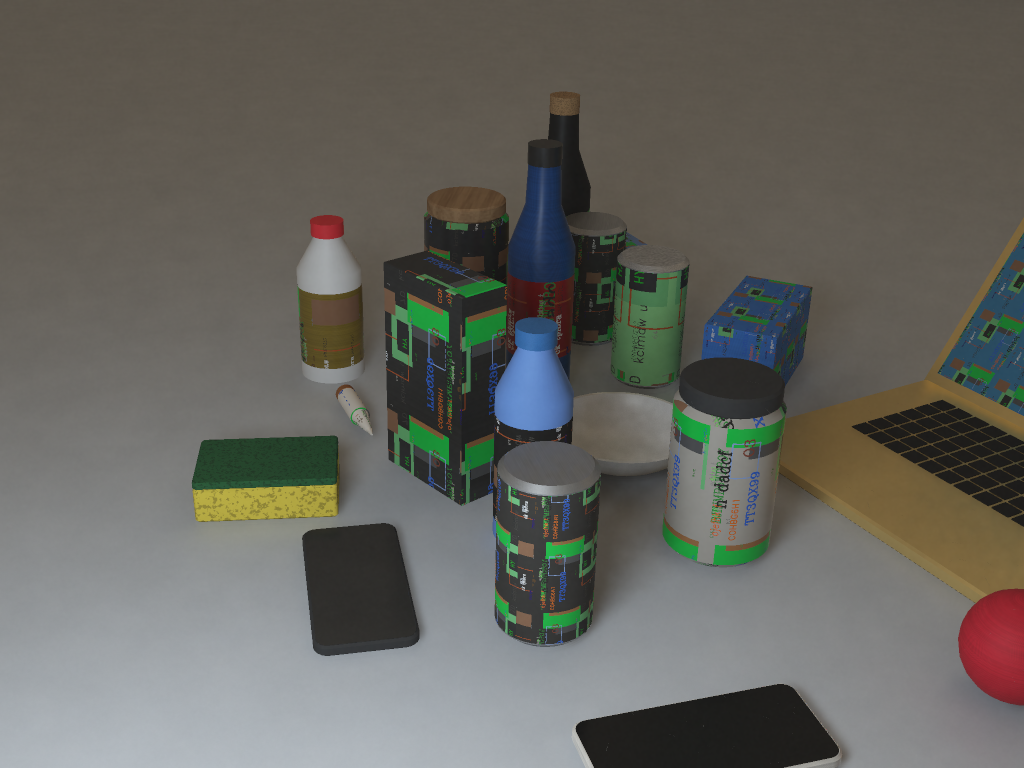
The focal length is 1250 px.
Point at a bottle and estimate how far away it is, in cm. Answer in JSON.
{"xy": [542, 253], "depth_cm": 108.4}
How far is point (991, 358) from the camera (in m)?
1.132
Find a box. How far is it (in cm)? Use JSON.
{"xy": [443, 371], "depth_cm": 94.1}
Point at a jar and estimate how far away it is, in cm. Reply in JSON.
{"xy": [724, 461], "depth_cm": 86.1}
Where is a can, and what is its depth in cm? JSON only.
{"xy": [649, 316], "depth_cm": 113.4}
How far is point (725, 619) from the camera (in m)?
0.849
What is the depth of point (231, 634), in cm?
82.2
